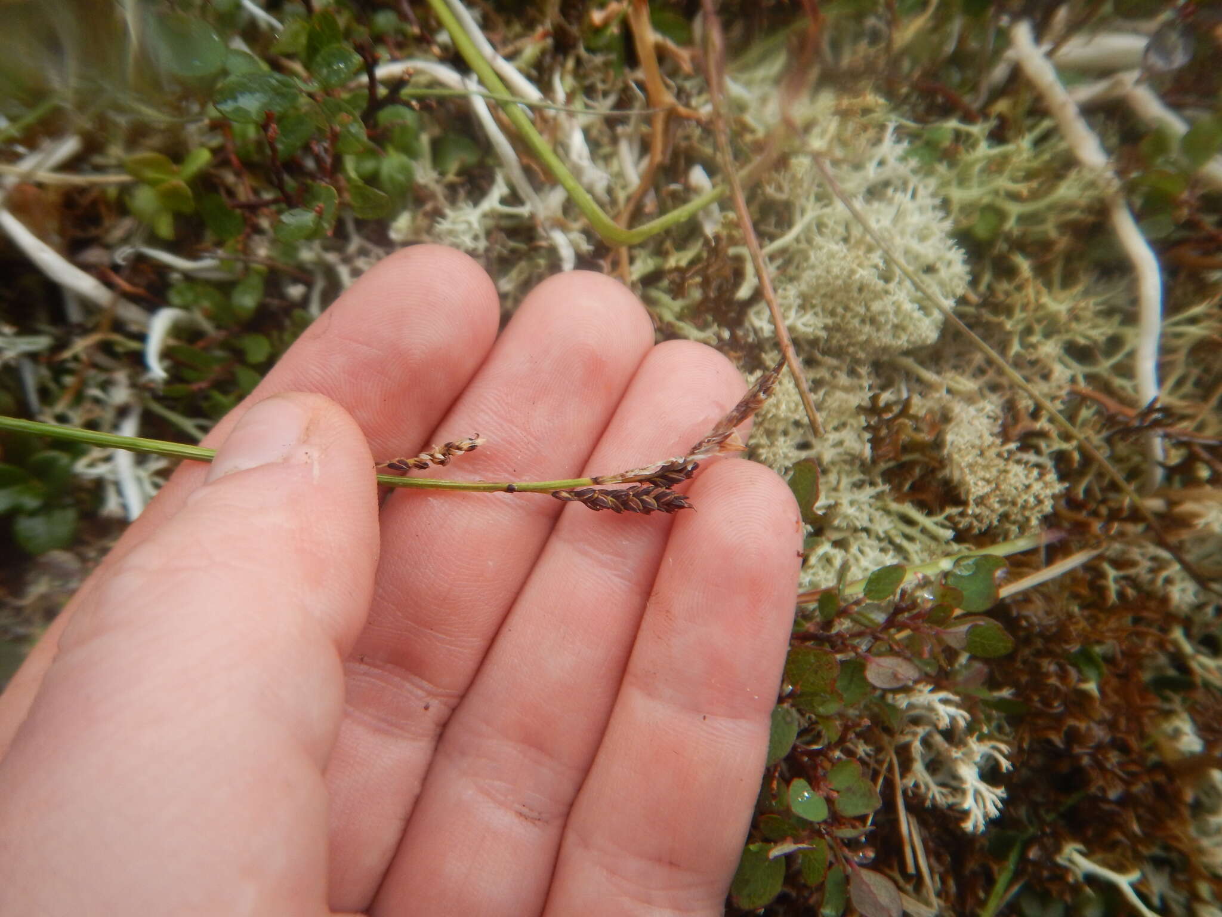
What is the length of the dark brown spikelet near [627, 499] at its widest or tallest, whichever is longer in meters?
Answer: 0.02m
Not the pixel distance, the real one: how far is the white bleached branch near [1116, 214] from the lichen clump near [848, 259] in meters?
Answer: 0.05m
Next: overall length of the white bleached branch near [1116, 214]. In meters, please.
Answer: 0.09m
